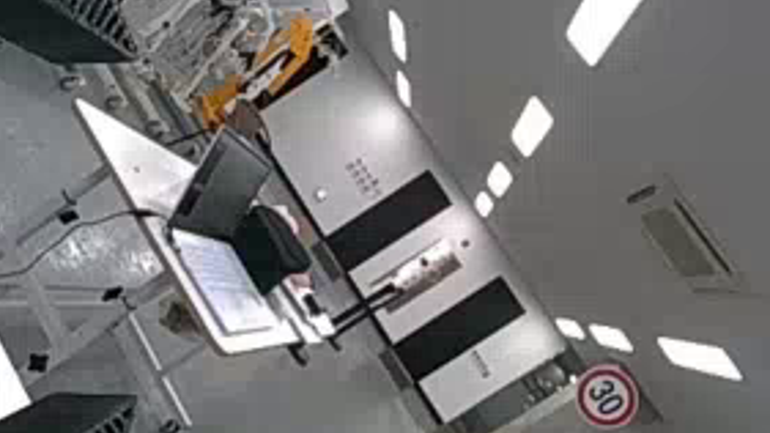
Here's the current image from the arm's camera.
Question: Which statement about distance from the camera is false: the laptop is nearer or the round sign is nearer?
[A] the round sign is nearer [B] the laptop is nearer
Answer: A

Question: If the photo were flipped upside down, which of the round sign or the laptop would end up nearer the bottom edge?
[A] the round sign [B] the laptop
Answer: B

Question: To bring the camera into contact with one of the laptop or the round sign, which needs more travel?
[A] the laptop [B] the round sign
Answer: B

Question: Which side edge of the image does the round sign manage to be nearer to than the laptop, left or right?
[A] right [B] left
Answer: A

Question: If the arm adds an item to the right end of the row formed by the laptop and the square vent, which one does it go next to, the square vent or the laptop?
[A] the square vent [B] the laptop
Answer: A

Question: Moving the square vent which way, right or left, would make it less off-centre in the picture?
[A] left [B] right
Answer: A

